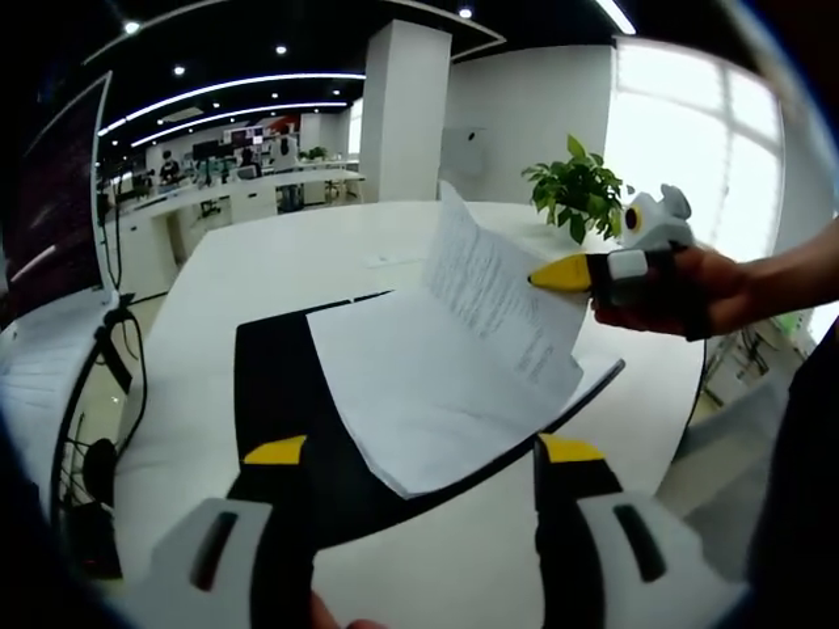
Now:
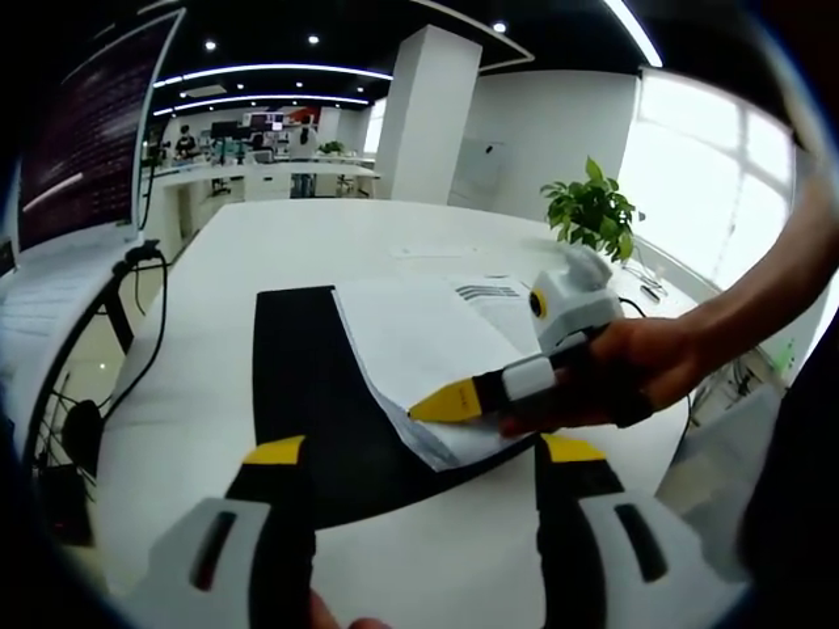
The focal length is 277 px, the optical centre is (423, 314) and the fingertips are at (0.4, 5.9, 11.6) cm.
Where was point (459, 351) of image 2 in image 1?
[429, 360]
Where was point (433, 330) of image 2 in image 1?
[406, 344]
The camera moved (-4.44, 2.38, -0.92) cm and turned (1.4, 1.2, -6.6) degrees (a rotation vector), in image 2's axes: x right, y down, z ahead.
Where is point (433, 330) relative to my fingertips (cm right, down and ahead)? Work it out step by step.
Same point in image 1: (406, 344)
Lens distortion: small
Corrected for the turn = (406, 344) rotated by (-1.4, -1.2, 6.6) degrees = (396, 348)
Shift in x = 396 - 433 = -37 px
Pixels from centre = 396 - 423 = -27 px
Depth = (focal length * move right - pixels from centre * move ahead) / shift = (277 * (-4.44) - (-27) * (-0.92)) / (-37) = (-1229.88 - 24.84) / (-37) = -1254.72 / (-37) = 33.9 cm
Right of the camera = (x - centre x) * depth / focal length = (433 - 423) * 33.9 / 277 = 1.2 cm
Down from the camera = (y - centre y) * depth / focal length = (330 - 314) * 33.9 / 277 = 2.0 cm
From the fingertips = (right, down, depth) - fingertips = (1.2, 2.0, 33.9) - (0.4, 5.9, 11.6) = (0.8, -3.9, 22.3) cm
Between the fingers? no
